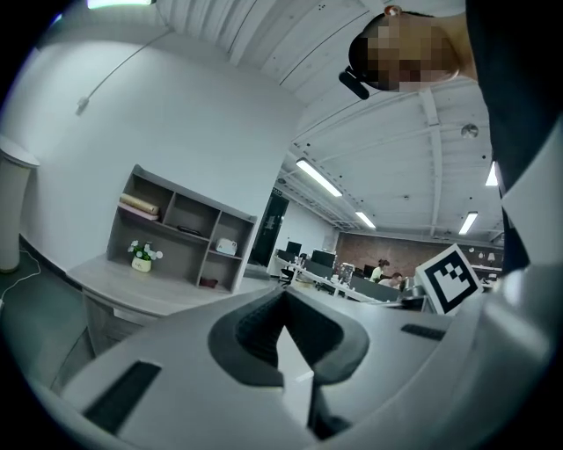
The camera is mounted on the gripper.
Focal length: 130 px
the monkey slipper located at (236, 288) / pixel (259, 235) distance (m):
no monkey slipper visible
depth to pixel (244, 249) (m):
0.94
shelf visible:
YES
